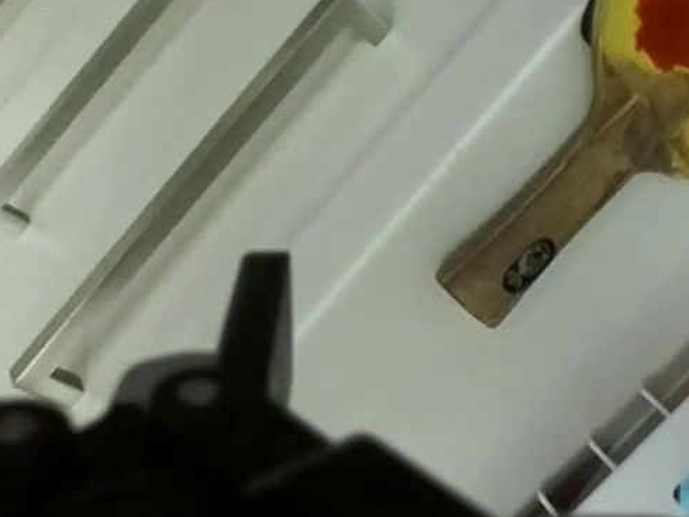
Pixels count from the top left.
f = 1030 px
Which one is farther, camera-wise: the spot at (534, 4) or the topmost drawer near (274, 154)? topmost drawer near (274, 154)
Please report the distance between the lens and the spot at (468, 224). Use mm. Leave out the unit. 397
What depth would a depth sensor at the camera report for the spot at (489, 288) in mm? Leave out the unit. 389
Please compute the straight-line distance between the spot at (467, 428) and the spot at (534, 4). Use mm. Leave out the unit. 191
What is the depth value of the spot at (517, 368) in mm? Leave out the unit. 459
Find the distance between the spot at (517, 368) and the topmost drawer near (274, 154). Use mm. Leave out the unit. 148
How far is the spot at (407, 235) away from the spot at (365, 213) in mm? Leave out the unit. 18
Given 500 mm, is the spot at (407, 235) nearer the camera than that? yes
